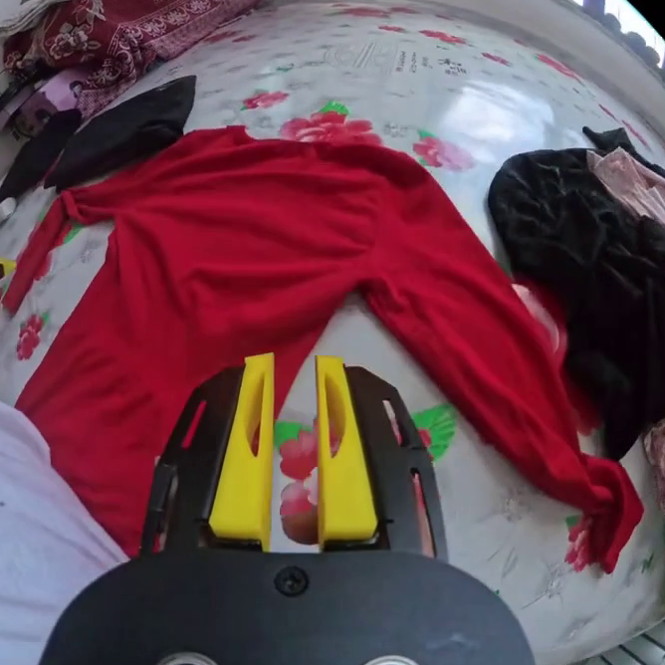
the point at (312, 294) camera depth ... 9.4 in
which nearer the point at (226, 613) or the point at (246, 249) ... the point at (226, 613)
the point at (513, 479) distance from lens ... 7.5 in
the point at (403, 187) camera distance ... 11.2 in
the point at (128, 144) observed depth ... 12.6 in
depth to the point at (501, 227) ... 10.2 in
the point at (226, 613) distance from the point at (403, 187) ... 13.5 in
